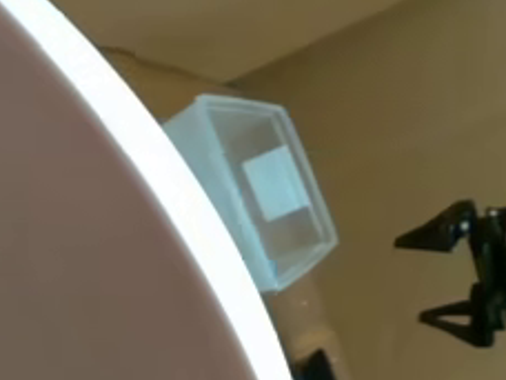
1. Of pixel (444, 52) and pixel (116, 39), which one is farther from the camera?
pixel (444, 52)
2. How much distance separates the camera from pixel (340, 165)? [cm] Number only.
115.8
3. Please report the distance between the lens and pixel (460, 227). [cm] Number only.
69.1
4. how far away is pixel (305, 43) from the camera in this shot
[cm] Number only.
107.6
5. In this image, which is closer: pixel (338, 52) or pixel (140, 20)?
pixel (140, 20)
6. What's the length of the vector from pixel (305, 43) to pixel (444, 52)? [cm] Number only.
21.3
